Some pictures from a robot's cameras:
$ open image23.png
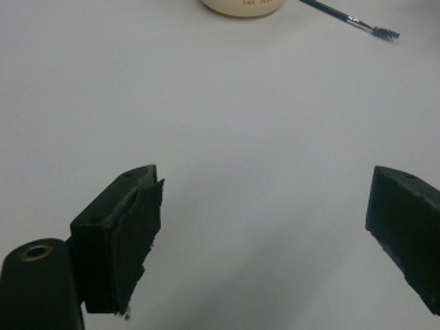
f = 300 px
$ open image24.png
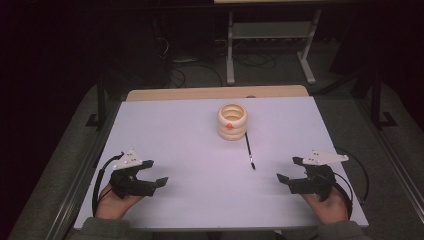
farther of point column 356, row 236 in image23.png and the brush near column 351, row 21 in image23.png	brush near column 351, row 21 in image23.png
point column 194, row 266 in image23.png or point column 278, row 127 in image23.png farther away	point column 278, row 127 in image23.png
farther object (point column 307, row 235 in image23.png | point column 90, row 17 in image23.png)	point column 90, row 17 in image23.png
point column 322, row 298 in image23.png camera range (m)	0.16
